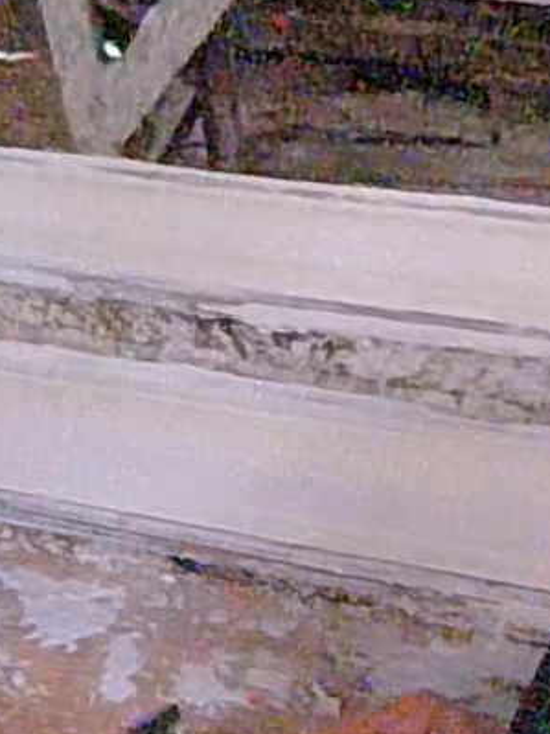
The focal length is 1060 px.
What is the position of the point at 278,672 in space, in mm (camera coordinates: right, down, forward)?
(2, 150, 509)

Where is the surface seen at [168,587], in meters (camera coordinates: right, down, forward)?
(-0.056, 0.117, 0.552)

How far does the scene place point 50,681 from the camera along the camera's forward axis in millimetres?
512

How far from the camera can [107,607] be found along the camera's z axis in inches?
21.47

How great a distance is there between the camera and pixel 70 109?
65.23 inches

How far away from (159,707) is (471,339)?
0.29 metres

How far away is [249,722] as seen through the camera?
487 mm

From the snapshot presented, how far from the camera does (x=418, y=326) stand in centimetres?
64.6

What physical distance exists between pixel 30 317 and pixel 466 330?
0.946 feet

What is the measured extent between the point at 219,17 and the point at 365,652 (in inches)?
47.82

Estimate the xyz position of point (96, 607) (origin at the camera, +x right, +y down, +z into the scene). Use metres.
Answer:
(-0.093, 0.126, 0.546)

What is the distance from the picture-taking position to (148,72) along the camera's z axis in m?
1.61

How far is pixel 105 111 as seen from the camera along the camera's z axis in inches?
65.09

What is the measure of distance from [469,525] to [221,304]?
0.685 ft

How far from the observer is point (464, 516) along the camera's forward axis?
57.0cm

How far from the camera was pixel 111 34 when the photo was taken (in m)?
1.58
